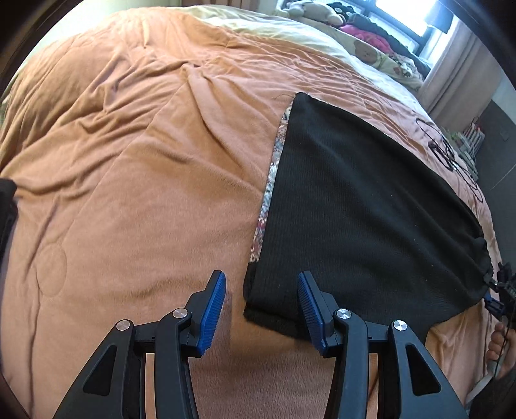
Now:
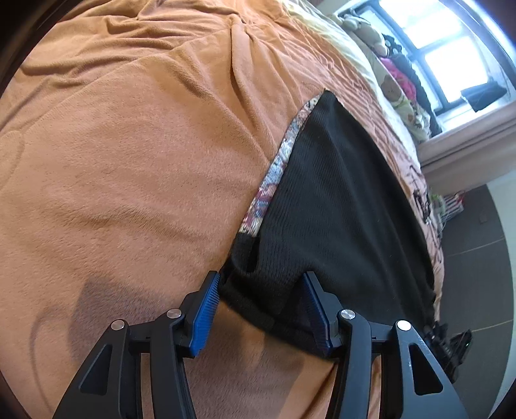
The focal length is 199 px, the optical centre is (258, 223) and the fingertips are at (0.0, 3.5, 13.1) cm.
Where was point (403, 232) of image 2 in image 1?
[426, 193]
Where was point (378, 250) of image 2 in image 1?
[398, 224]
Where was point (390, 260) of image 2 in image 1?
[417, 229]
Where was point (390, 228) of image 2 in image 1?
[406, 197]
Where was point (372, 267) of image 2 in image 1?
[394, 245]
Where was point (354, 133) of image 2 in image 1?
[340, 120]
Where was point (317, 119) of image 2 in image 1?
[295, 127]
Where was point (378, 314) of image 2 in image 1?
[417, 288]
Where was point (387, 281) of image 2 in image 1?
[418, 251]
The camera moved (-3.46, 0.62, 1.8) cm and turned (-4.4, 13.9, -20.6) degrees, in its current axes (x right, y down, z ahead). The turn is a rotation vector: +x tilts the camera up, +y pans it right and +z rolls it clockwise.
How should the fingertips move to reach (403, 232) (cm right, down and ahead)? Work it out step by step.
In image 1: (426, 193)
Lens distortion: too large to triangulate
Depth ≈ 23.3 cm
Right of the camera ≈ 21.1 cm
Down from the camera ≈ 1.3 cm
Offset = (right, down, depth) - fingertips = (21.1, 1.3, 23.3) - (0.0, 3.5, 13.1) = (21.1, -2.2, 10.2) cm
Between the fingers? no
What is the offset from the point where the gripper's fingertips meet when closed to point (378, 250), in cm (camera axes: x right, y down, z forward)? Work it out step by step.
In image 1: (398, 224)
Lens distortion: too large to triangulate
Depth ≈ 19.1 cm
Right of the camera ≈ 13.3 cm
Down from the camera ≈ 3.0 cm
Offset = (right, down, depth) - fingertips = (13.3, 3.0, 19.1) - (0.0, 3.5, 13.1) = (13.3, -0.5, 6.0) cm
Between the fingers? no
